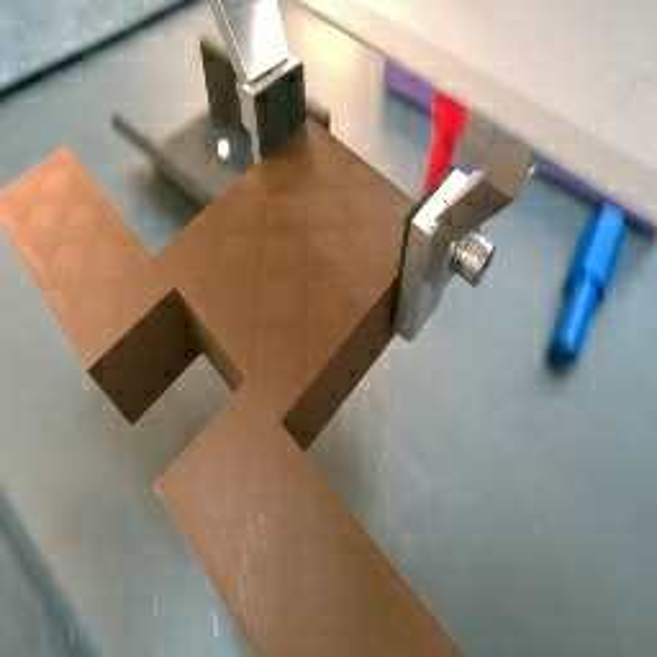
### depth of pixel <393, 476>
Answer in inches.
7.7

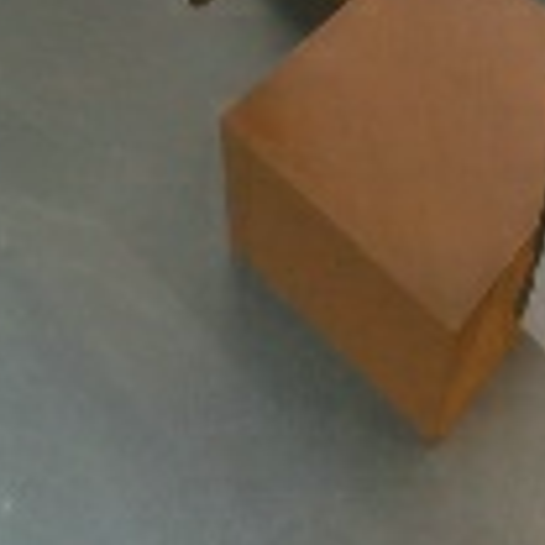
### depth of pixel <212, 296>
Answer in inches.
7.3

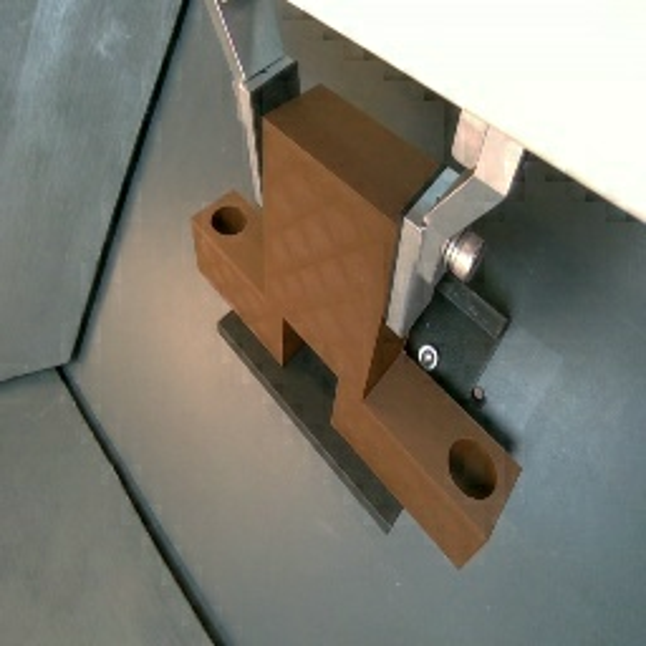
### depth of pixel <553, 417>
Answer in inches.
6.8

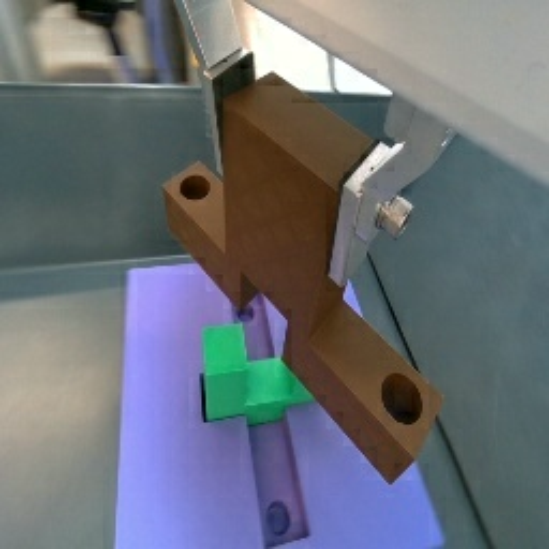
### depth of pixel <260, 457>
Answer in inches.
11.0

